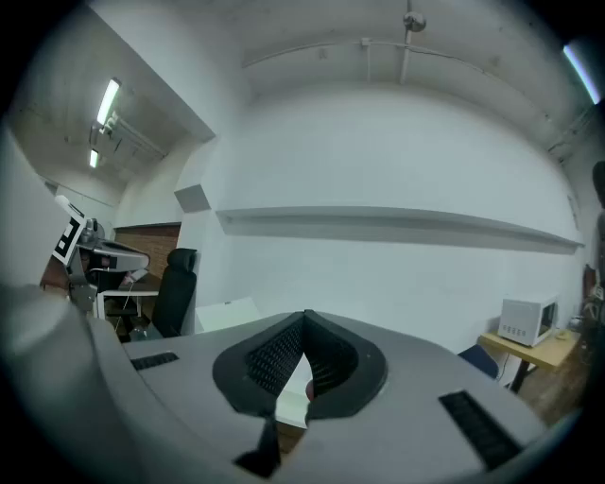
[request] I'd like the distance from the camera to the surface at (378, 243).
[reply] 80.1 cm
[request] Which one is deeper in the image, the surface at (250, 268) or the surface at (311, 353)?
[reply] the surface at (250, 268)
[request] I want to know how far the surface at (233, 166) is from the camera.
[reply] 101.3 cm
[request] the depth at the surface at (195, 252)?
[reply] 89.3 cm
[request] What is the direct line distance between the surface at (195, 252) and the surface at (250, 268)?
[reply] 43.5 cm
